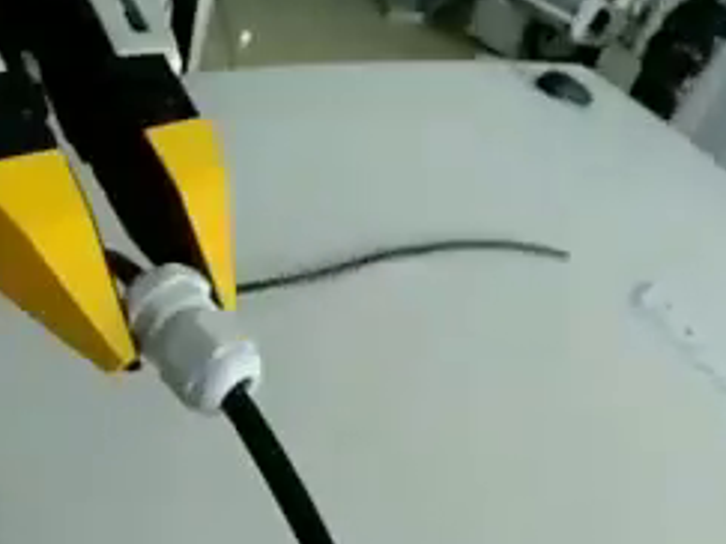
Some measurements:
<question>What depth would a depth sensor at the camera report for the gland? In inches, please. No need to be exact.</question>
<answer>Approx. 5 in.</answer>
<question>Does the gland have a width larger than 0.3 in?</question>
<answer>Yes.</answer>
